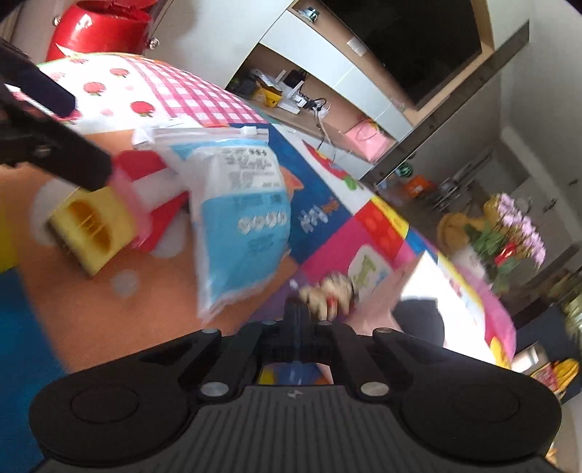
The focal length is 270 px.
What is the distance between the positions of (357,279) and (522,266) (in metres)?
4.951

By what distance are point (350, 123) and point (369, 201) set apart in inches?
74.80

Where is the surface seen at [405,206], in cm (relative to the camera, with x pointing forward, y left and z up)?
(301.8, -131.1, 47.2)

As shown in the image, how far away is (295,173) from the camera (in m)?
0.353

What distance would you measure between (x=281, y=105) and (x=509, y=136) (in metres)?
5.057

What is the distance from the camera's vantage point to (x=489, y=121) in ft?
10.628

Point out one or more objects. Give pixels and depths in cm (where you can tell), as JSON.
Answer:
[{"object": "pink box", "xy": [371, 309]}, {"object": "blurred figurine", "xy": [327, 291], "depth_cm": 19.5}]

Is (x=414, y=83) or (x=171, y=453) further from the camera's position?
(x=414, y=83)

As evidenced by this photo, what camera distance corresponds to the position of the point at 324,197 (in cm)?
36.4

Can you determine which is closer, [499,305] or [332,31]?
[499,305]

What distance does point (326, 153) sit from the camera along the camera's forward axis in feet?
5.865

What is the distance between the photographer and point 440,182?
4706 millimetres

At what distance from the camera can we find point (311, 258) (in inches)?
10.23

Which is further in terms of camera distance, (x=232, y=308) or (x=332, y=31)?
(x=332, y=31)

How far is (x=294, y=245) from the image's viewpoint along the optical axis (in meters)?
0.255

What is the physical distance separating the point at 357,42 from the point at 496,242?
1330 mm

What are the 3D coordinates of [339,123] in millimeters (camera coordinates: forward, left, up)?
(2026, -367, 992)

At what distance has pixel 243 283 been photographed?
15.3cm
